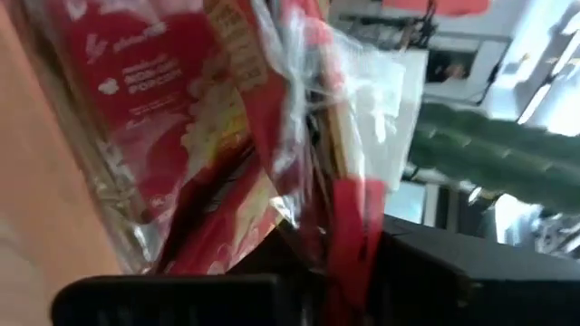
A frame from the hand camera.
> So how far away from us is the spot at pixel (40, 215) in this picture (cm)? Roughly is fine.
13
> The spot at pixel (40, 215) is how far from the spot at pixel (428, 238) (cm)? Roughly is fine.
16
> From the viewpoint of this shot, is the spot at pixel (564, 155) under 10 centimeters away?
Nope
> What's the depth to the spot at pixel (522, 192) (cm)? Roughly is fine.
28
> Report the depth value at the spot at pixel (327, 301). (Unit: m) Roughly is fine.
0.07
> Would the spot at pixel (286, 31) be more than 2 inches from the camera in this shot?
Yep
